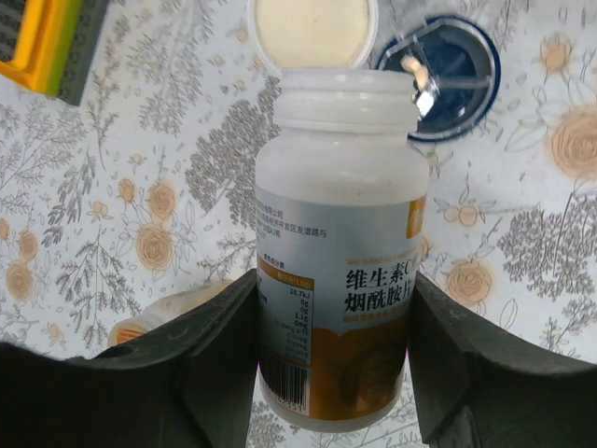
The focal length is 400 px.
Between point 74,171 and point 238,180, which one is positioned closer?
point 238,180

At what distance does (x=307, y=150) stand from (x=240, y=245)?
0.23m

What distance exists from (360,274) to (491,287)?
17.6cm

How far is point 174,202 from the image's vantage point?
13.43 inches

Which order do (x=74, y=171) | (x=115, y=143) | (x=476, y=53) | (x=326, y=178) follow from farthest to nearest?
(x=74, y=171) > (x=115, y=143) > (x=476, y=53) > (x=326, y=178)

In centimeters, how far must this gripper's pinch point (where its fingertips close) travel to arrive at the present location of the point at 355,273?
4.9

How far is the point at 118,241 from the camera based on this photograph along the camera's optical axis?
37.1 cm

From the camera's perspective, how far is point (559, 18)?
21.4 centimetres

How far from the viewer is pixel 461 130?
0.23 metres

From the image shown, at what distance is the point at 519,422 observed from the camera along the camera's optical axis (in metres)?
0.05

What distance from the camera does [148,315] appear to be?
0.25 metres

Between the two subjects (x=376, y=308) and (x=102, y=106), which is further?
(x=102, y=106)

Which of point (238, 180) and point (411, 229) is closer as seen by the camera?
point (411, 229)

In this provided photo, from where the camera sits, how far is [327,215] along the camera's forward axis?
96 millimetres

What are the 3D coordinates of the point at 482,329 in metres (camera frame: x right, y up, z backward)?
(0.042, -0.024, -0.086)

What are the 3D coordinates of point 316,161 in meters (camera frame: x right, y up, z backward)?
(0.005, 0.015, -0.096)

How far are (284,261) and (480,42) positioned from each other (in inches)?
7.60

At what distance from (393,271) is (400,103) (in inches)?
1.68

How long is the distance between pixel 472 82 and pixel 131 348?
0.22 meters

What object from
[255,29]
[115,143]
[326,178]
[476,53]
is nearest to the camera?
[326,178]

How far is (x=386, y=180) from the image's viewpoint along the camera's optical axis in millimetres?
95

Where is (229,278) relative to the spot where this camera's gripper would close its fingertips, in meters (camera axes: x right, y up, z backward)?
(-0.066, -0.023, -0.174)

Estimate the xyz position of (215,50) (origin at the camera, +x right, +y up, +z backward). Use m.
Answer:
(-0.062, 0.132, -0.314)

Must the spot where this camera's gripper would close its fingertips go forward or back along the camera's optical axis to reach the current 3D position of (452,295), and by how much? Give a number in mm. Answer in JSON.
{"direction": "forward", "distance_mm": 101}

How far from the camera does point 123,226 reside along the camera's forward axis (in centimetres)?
36.7

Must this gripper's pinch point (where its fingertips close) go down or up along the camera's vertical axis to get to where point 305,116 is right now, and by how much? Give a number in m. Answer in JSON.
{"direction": "up", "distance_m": 0.046}

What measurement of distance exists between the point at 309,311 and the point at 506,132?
0.627ft
